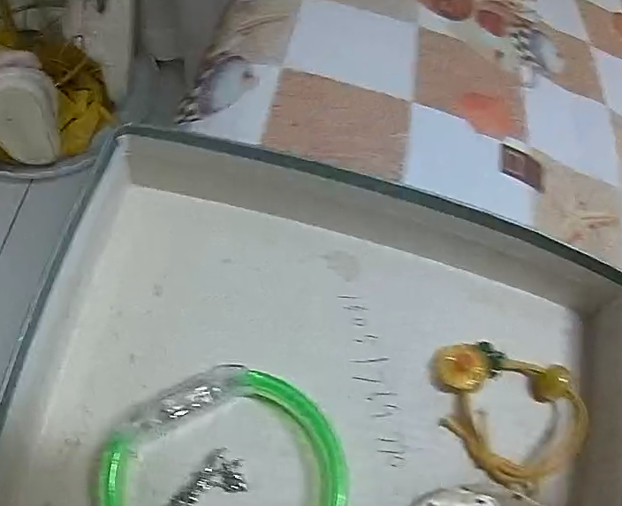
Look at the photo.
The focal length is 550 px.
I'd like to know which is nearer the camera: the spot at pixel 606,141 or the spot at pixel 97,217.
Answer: spot at pixel 97,217
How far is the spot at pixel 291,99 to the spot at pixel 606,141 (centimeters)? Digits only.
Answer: 18.3
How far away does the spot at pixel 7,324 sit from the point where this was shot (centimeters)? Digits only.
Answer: 74.1
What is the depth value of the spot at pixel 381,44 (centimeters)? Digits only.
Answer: 27.9
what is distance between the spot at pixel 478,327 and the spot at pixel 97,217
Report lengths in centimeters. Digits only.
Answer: 14.9
